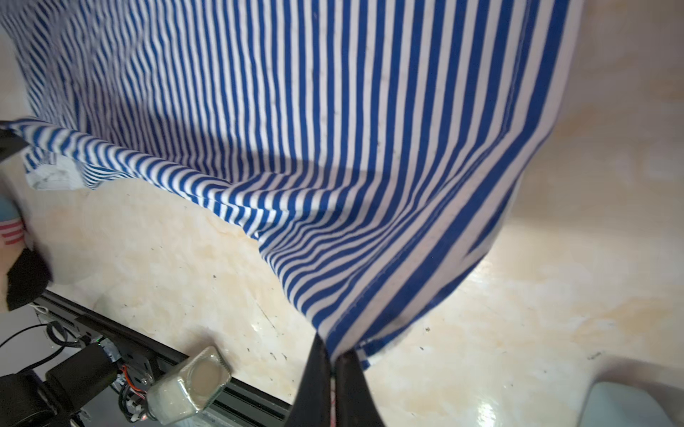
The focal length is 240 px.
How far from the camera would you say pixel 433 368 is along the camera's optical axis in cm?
16.7

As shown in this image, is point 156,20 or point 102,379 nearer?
point 156,20

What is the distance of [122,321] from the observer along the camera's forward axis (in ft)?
1.17

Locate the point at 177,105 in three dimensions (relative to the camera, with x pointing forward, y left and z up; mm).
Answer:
(191, 125, 76)

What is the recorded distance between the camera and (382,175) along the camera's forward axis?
0.14 m

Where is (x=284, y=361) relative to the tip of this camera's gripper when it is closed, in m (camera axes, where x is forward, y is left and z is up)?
(0.134, 0.049, -0.087)

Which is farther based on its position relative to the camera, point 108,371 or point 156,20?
point 108,371

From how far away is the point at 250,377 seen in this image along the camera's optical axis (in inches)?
10.18

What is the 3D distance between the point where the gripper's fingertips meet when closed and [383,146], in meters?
0.10

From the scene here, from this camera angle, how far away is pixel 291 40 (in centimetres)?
14.1

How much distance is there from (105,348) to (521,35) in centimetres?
55.2

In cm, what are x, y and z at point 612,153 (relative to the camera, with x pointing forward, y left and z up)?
(10.5, -12.2, 2.2)

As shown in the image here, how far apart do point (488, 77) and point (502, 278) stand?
0.10 m

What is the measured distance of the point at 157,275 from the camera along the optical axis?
11.18 inches

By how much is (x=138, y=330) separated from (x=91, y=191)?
0.19 m

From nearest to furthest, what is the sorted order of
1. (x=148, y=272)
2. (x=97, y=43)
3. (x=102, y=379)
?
(x=97, y=43)
(x=148, y=272)
(x=102, y=379)

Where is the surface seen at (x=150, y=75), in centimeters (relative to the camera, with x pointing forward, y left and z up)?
(19.4, 14.9, 10.0)

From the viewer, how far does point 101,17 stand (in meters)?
0.20

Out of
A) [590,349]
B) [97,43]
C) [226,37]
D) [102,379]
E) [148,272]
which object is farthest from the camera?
[102,379]

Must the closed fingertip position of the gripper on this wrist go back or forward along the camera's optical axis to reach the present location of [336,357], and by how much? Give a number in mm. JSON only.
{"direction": "back", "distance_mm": 17}

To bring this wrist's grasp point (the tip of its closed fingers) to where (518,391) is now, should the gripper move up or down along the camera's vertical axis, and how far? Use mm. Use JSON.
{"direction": "down", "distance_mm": 55}

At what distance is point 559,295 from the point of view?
0.13 metres

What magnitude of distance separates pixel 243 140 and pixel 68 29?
0.730 ft

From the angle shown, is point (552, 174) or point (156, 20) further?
point (156, 20)

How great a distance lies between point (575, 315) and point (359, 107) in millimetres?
154

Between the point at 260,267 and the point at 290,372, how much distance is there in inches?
4.05

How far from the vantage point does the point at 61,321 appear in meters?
0.44
